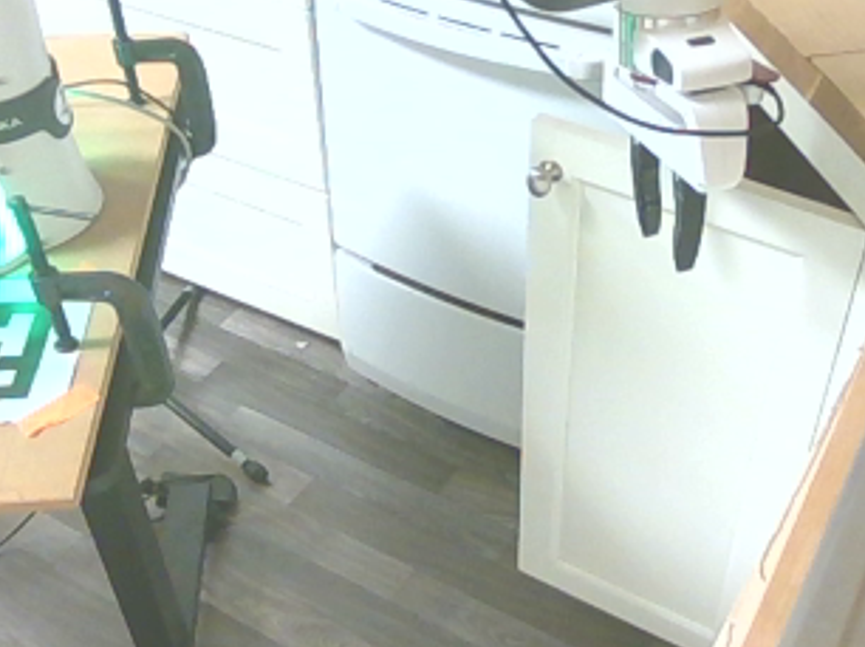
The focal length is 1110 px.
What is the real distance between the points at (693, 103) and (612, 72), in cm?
16.8
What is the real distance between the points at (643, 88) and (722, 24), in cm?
9.6
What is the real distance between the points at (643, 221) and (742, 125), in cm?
18.4
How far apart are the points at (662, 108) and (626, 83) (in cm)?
7.0
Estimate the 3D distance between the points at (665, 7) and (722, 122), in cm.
9.8
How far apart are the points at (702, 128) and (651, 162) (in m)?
0.15
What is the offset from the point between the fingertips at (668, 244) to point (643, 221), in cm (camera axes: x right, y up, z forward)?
-2.1, 2.0, 1.6
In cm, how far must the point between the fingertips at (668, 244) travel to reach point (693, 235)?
4.9
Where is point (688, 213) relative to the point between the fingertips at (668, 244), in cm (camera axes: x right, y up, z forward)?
0.9, 2.5, -6.3
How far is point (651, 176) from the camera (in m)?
0.98
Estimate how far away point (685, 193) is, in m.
0.90
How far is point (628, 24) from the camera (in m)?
0.86
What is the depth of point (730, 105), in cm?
82.8
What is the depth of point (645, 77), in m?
0.88
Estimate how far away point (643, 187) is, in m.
0.98
